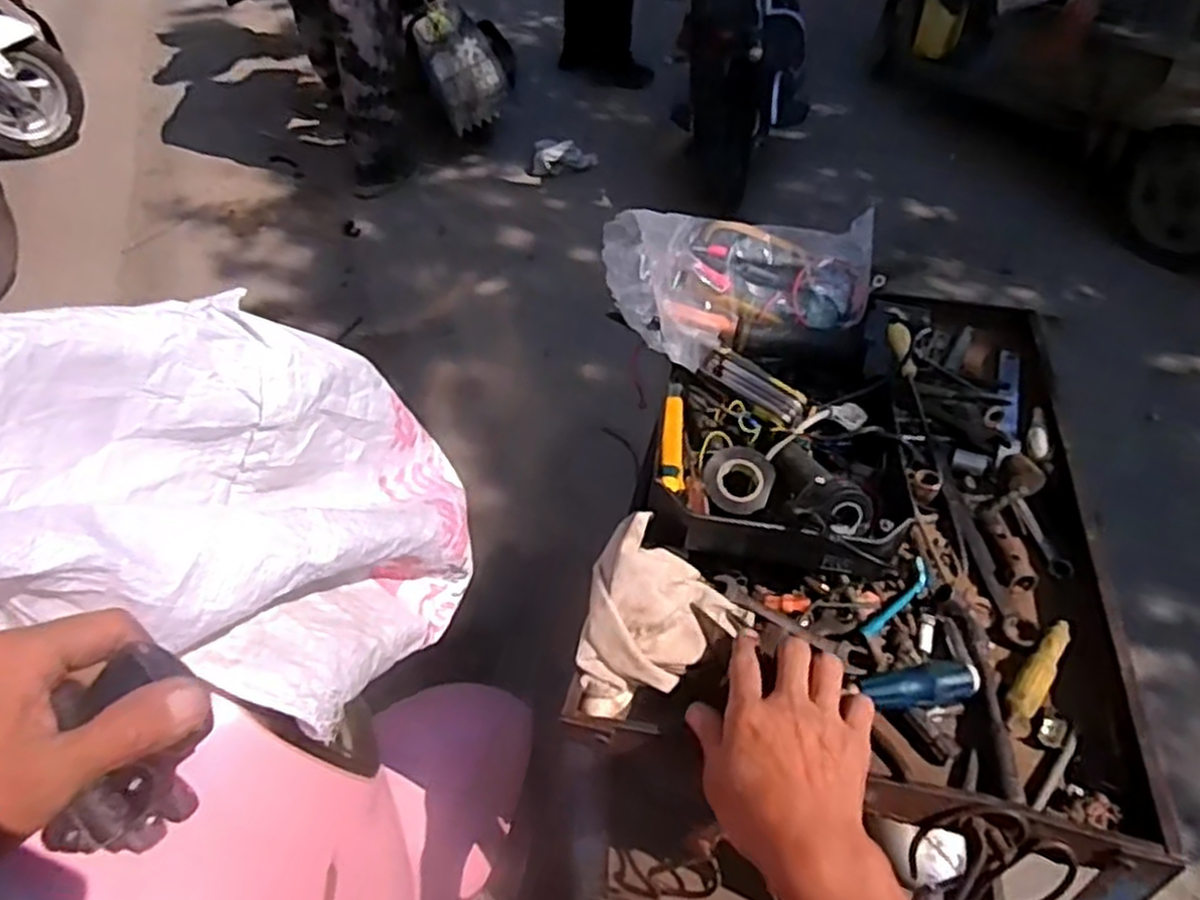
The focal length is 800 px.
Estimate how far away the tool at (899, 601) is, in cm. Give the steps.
Opposite edges: (925, 563), (865, 637)
Physical span parallel to the image plane ≈ 7.8 cm
Span in pixels = √((925 − 865)² + (637 − 563)²) = 95 px
Distance = focal length × physical span / span in pixels = 800 × 7.8 / 95 = 65.7 cm
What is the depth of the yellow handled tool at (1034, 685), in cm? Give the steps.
Opposite edges: (1067, 621), (1009, 730)
Physical span parallel to the image plane ≈ 9.5 cm
Span in pixels = √((1067 − 1009)² + (730 − 621)²) = 123 px
Distance = focal length × physical span / span in pixels = 800 × 9.5 / 123 = 61.8 cm
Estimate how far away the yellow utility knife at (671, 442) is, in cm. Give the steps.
Opposite edges: (670, 392), (672, 493)
Physical span parallel to the image plane ≈ 8.9 cm
Span in pixels = √((672 − 670)² + (493 − 392)²) = 101 px
Distance = focal length × physical span / span in pixels = 800 × 8.9 / 101 = 70.5 cm
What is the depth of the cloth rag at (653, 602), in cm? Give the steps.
Opposite edges: (582, 711), (711, 584)
Physical span parallel to the image plane ≈ 13.8 cm
Span in pixels = √((711 − 582)² + (711 − 584)²) = 181 px
Distance = focal length × physical span / span in pixels = 800 × 13.8 / 181 = 61.0 cm
